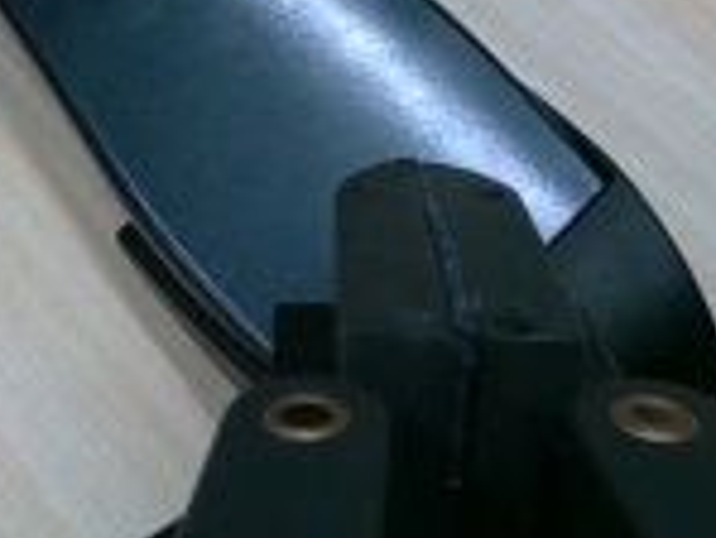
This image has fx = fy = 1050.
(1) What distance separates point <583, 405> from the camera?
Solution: about 7 centimetres
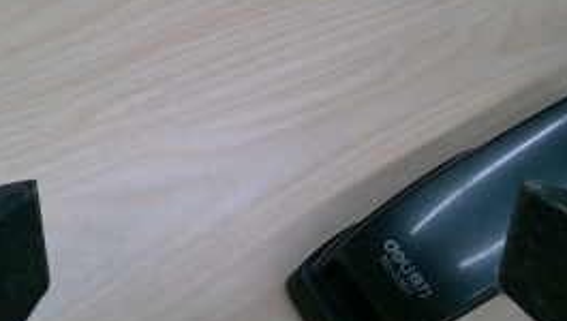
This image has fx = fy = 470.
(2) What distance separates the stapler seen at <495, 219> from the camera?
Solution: about 17 centimetres
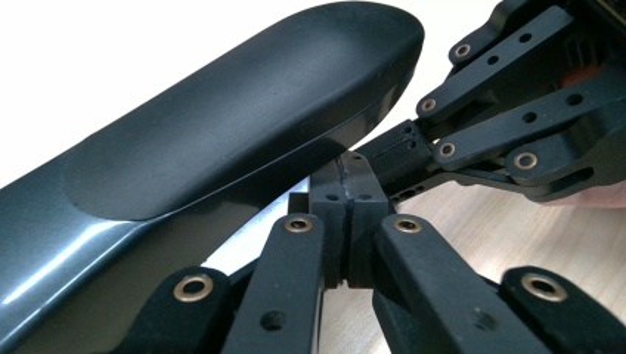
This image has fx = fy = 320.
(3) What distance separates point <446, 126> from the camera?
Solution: about 11 centimetres
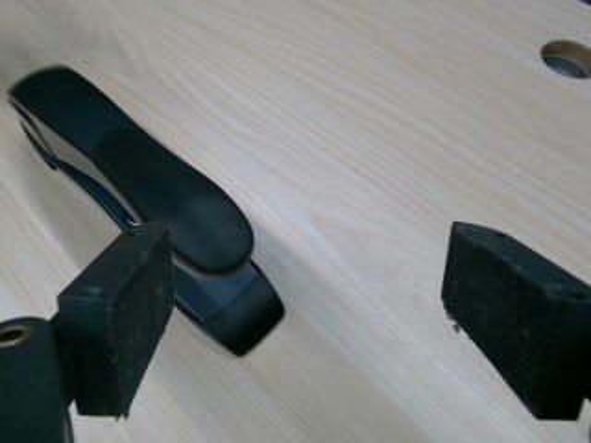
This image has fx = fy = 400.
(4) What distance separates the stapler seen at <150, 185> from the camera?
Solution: about 19 centimetres
